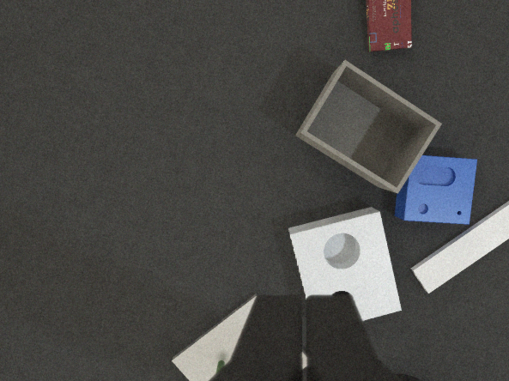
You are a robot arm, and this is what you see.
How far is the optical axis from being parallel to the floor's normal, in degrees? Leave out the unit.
5

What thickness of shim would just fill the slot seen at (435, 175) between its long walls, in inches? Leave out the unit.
0.7

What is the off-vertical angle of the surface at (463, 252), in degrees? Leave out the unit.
90

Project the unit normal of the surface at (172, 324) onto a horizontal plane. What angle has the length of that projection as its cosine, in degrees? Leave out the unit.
90

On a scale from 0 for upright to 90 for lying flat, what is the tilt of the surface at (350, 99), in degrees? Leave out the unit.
90

